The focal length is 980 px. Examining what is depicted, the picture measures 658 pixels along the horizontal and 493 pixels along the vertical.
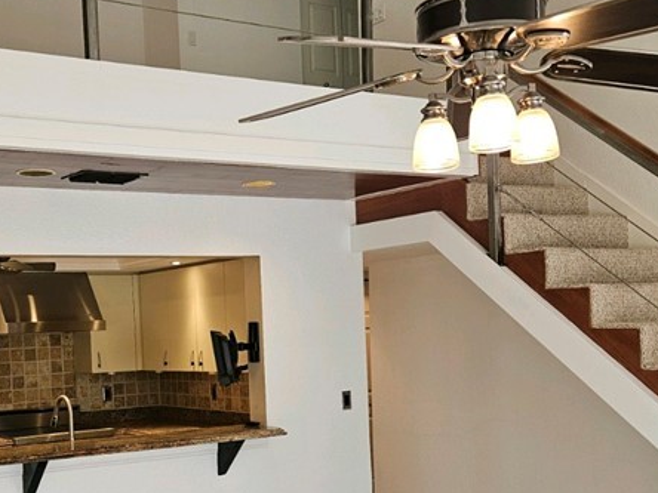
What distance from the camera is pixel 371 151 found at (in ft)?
16.7

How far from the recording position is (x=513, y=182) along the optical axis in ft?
19.0

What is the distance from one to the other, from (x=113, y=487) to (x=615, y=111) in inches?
138

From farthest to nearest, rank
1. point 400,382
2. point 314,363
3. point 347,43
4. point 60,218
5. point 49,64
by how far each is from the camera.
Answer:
1. point 400,382
2. point 314,363
3. point 60,218
4. point 49,64
5. point 347,43

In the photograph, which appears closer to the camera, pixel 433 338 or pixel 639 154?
pixel 639 154

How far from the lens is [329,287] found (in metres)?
6.14

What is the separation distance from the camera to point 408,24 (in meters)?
7.11

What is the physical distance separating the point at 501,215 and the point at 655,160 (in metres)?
0.99

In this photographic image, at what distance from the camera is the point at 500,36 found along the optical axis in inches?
104

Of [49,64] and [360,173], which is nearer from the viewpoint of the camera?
[49,64]

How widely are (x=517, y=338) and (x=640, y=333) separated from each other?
185cm

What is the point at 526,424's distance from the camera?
6.31 m

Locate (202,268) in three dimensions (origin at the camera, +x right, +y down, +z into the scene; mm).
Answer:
(-973, 174, 7475)

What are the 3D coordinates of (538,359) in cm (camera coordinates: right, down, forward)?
(128, 71, 619)

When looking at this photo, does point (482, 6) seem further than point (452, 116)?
No

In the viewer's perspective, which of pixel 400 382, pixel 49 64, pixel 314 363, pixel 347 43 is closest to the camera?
pixel 347 43

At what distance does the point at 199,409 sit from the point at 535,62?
3.82m

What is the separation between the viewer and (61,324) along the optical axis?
6.98 m

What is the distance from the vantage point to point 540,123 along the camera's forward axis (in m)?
2.71

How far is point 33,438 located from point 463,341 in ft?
10.8

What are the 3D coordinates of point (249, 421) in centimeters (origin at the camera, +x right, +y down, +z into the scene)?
(-49, 108, 595)

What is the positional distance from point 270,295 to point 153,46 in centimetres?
255

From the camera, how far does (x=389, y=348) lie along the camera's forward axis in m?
7.34
